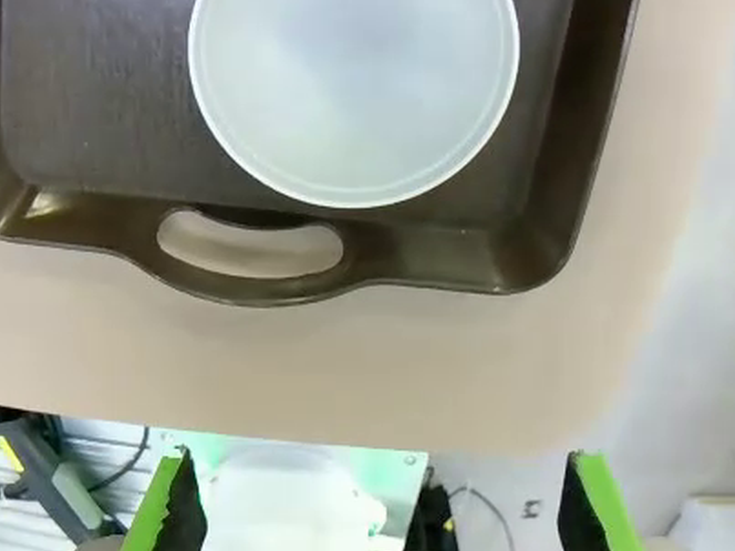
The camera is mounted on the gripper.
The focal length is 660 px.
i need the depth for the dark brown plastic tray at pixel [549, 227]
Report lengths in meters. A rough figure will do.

0.29 meters

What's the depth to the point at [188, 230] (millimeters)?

298 millimeters

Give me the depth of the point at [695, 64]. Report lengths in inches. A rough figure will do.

11 inches

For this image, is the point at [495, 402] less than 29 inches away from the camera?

yep

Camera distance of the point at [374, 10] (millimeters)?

256 millimeters

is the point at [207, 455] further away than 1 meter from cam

nope

